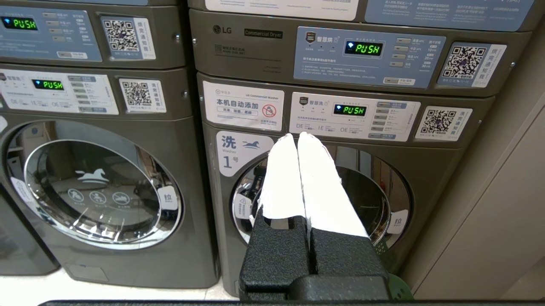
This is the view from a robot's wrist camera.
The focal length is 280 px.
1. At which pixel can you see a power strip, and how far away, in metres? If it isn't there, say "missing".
missing
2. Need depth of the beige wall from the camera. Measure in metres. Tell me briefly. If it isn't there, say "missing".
0.757 metres or so.
